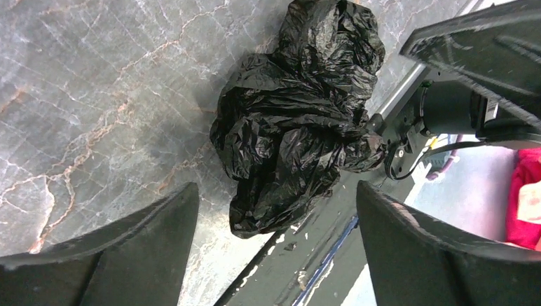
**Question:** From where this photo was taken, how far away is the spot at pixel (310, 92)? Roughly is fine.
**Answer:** 19 cm

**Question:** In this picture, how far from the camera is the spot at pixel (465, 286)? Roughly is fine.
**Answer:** 6 cm

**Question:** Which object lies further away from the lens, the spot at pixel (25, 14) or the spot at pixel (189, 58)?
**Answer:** The spot at pixel (189, 58)

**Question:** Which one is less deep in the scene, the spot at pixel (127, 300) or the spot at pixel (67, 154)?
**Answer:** The spot at pixel (127, 300)

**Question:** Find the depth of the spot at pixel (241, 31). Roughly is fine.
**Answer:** 22 cm

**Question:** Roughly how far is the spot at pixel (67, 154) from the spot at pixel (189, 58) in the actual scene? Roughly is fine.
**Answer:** 9 cm

